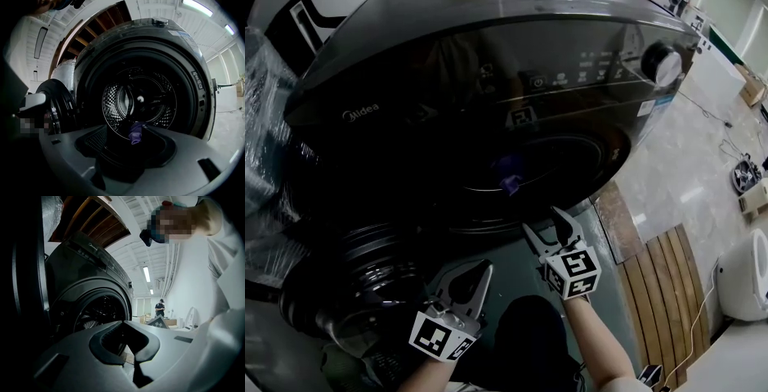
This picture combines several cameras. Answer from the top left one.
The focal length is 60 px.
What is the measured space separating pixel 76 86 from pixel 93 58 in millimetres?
147

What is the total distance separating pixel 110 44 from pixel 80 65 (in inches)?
7.37

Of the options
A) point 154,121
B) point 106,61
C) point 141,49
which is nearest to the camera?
point 141,49

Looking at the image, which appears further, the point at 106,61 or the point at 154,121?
the point at 154,121

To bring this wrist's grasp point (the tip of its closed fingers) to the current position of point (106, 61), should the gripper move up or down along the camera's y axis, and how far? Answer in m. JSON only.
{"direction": "up", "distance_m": 0.175}

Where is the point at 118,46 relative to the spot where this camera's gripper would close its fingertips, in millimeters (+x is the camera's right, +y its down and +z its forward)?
(-10, -219, 43)

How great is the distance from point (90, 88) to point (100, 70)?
0.081m

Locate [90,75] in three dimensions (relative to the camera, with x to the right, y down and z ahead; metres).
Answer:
(-0.128, -0.086, 0.192)

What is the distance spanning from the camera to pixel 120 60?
0.170 m

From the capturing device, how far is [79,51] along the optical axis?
0.940 m

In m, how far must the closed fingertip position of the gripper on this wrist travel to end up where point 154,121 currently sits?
0.576

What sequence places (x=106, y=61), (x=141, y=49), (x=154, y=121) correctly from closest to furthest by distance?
(x=141, y=49) < (x=106, y=61) < (x=154, y=121)

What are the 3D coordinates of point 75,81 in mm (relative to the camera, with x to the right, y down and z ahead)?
(-237, -80, 230)

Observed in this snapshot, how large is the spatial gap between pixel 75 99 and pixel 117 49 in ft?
0.860

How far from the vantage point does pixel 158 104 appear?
51.9 centimetres

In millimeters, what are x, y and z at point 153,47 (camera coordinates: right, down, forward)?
(81, -139, 119)

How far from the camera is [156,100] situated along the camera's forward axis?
0.525m

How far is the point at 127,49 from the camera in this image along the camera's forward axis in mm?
144

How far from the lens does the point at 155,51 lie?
0.405 feet

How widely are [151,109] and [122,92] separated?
0.357 meters

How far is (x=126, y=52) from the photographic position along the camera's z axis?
0.151m

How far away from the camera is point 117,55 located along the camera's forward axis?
0.529ft

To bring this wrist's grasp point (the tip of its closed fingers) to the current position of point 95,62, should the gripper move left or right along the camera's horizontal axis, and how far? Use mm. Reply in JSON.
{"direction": "left", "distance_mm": 96}

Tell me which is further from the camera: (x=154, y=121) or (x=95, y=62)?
(x=154, y=121)

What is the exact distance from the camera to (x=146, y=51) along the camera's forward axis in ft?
0.435

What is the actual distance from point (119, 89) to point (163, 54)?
21.04 inches
